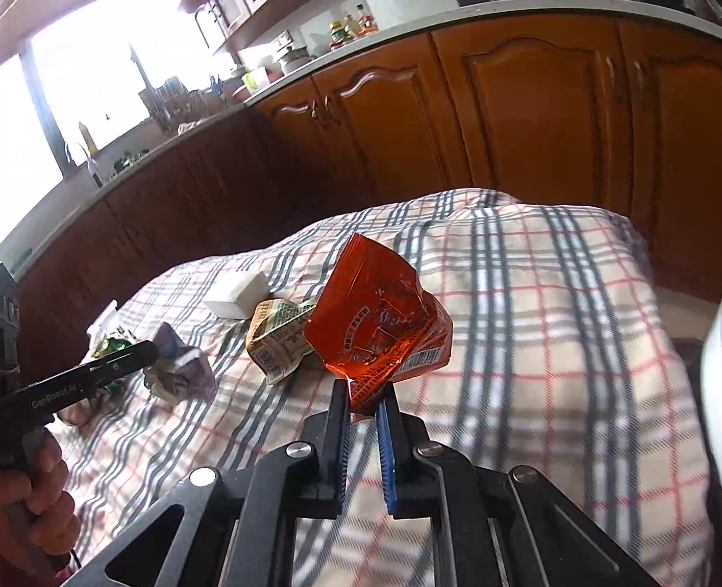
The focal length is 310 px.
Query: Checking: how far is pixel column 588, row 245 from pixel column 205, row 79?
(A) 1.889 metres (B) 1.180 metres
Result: (A)
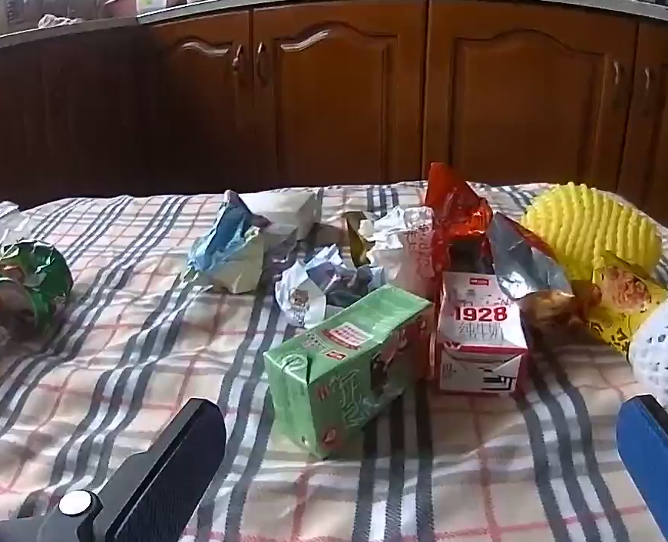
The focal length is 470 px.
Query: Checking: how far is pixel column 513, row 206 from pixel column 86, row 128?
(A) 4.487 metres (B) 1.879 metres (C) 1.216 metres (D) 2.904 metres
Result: (C)
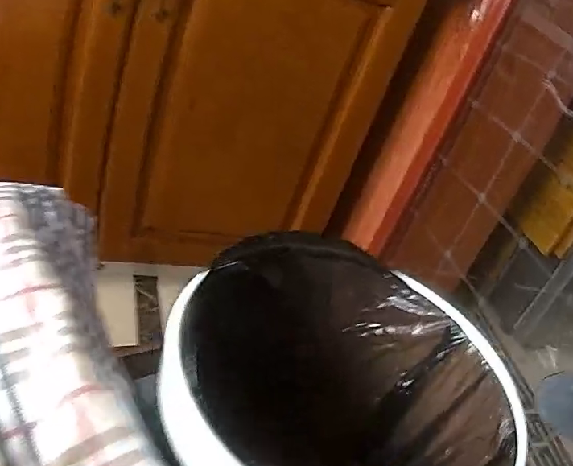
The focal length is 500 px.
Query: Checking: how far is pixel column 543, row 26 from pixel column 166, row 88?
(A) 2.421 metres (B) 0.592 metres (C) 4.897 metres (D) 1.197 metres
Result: (B)
